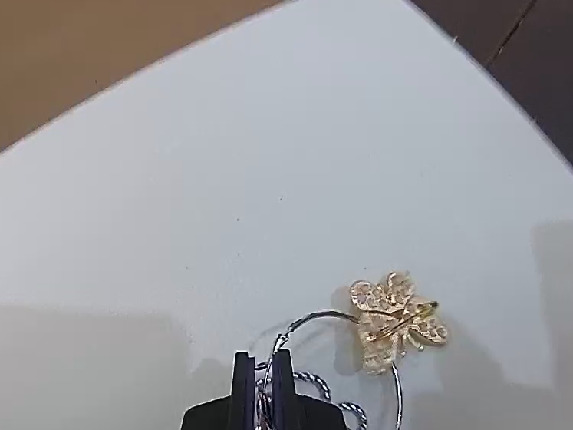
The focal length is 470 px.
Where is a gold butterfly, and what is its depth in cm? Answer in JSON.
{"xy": [395, 321], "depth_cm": 15.6}
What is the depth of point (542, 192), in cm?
18.2
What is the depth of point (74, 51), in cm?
73.2
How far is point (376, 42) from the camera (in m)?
0.200
